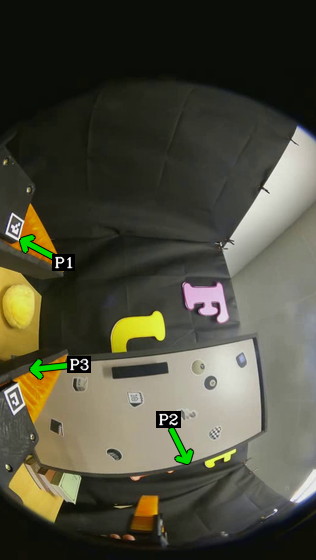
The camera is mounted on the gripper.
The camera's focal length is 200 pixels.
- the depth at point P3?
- approx. 8.5 cm
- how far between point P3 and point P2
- approx. 41.5 cm
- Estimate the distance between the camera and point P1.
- approx. 8.7 cm
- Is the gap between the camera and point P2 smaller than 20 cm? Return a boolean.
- false
